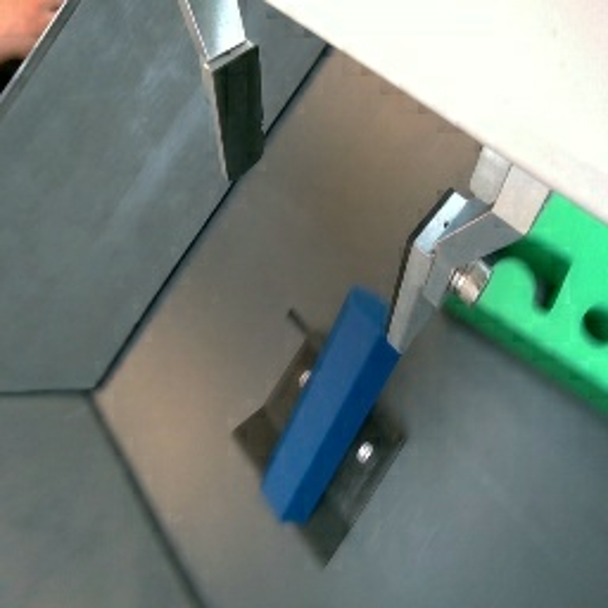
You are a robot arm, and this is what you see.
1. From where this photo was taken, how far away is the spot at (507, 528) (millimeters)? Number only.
301
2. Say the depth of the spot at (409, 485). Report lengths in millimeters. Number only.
328
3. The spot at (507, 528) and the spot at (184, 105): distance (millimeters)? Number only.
440
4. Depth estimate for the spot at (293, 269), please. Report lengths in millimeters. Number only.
403
